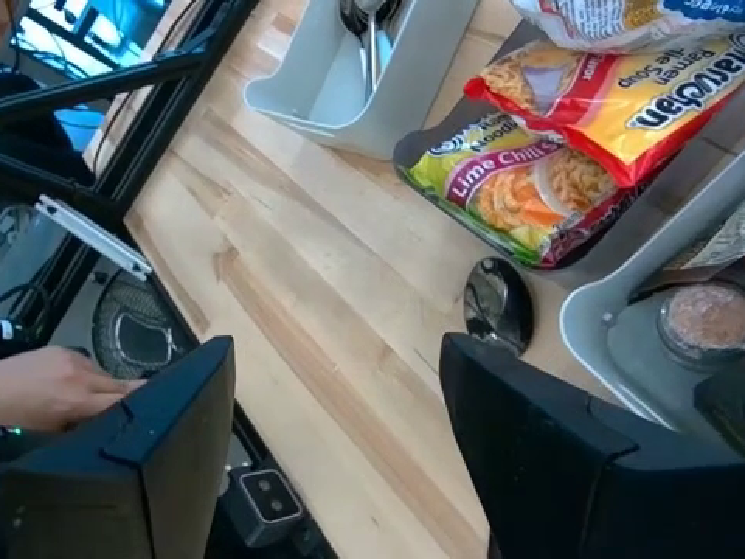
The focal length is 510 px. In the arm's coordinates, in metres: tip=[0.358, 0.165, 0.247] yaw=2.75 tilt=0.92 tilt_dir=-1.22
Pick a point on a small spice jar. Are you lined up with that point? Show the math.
Small spice jar: at (708, 317)
Spot straight below the gripper: (603, 393)
Error right in the picture ≈ 0.057 m
Error up in the picture ≈ 0.030 m
Picture right, in the arm's axes = (cos(yaw), sin(yaw)) = (cos(2.75), sin(2.75)) = (-0.924, 0.382)
Picture up, in the arm's axes = (-sin(yaw), cos(yaw)) = (-0.382, -0.924)
Move = error right × picture right + error up × picture up = 0.057 × (-0.924, 0.382) + 0.030 × (-0.382, -0.924) = (-0.064, -0.006) m
Target = tip + move = (0.358, 0.165) + (-0.064, -0.006) = (0.294, 0.159) m
Distance to move = √((-0.064)² + (-0.006)²) = 0.064 m
Lined up (within 0.02 m)? 0.064 ≥ 0.02, so no
